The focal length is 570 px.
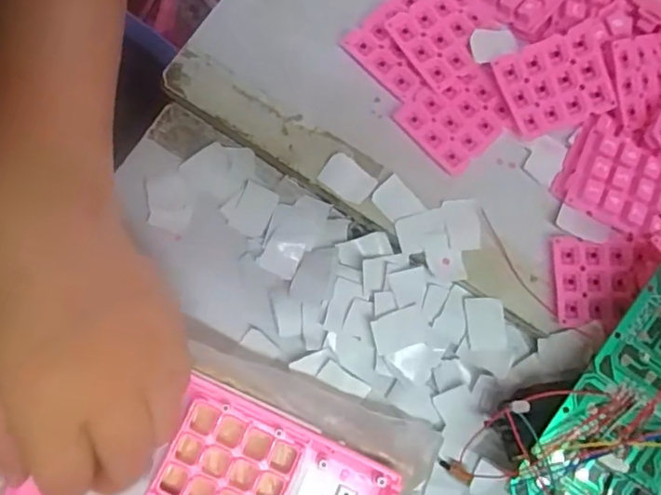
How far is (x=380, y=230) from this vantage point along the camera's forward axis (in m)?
0.32

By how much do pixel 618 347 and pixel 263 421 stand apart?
0.581 ft

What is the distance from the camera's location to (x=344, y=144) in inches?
12.82

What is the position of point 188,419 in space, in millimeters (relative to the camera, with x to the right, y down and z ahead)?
(-69, 84, 279)

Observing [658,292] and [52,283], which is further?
[658,292]

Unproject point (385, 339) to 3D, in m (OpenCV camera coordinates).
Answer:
(0.030, 0.050, 0.310)

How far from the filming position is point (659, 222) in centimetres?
32.3

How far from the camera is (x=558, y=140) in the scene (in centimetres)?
34.0

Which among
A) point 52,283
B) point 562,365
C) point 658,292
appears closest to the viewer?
point 52,283

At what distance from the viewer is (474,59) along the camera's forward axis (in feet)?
1.07

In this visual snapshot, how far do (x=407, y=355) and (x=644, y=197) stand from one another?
16.1cm

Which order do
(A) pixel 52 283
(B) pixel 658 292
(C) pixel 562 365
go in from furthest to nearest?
(C) pixel 562 365, (B) pixel 658 292, (A) pixel 52 283

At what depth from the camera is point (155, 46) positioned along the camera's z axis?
0.61 m

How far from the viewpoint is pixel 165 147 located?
1.091 ft

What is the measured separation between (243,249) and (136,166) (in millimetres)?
77

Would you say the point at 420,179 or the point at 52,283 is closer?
the point at 52,283

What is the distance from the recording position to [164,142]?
0.33 metres

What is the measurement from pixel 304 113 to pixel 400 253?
97mm

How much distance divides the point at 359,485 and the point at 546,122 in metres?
0.22

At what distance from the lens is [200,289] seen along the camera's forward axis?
0.32 metres

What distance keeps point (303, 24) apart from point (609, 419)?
0.879ft

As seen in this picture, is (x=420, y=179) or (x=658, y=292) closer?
(x=658, y=292)

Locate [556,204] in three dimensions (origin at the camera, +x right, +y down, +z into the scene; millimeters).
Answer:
(130, -25, 329)
